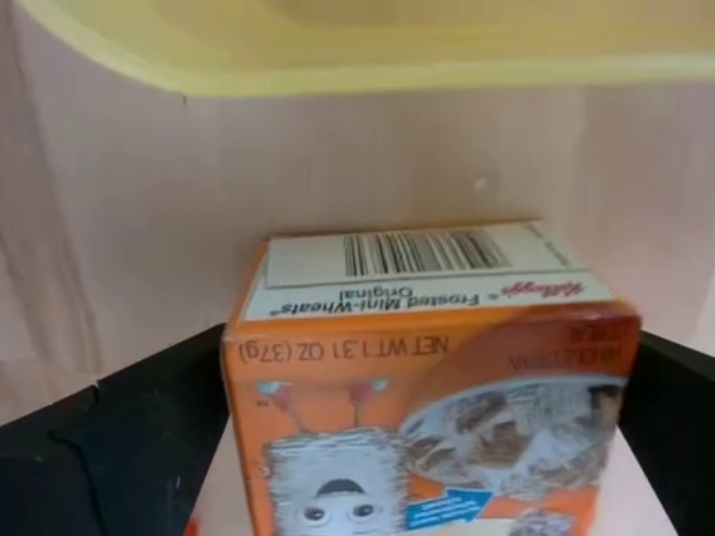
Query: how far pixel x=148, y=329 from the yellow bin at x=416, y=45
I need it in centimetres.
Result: 9.3 cm
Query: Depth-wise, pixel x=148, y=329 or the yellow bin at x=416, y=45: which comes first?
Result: the yellow bin at x=416, y=45
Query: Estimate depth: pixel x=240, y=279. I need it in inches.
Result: 4.7 in
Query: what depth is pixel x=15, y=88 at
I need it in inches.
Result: 4.0 in
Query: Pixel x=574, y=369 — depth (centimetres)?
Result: 8.5 cm
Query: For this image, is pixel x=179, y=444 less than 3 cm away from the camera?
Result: no
